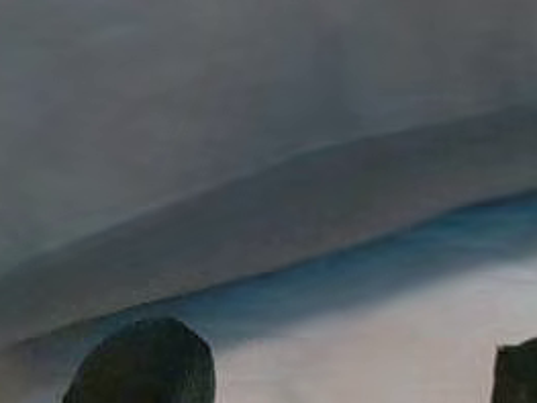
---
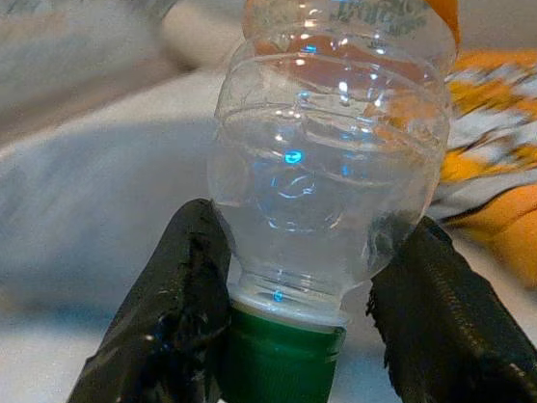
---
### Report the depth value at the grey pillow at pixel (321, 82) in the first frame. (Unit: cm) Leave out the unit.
27.0

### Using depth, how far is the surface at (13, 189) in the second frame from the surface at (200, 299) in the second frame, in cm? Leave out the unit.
31.2

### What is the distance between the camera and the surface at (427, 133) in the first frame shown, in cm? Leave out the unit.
28.6

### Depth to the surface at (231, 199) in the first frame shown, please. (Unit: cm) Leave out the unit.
28.0

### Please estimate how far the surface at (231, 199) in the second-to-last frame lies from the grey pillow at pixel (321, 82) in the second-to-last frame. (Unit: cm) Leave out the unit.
4.8

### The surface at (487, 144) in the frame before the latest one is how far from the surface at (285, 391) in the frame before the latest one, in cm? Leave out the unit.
12.0

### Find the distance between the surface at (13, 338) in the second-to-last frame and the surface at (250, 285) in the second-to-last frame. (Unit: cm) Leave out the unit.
10.8

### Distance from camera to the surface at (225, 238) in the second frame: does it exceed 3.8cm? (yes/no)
Yes.

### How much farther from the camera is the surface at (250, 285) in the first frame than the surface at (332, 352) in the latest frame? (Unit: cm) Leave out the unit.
28.2

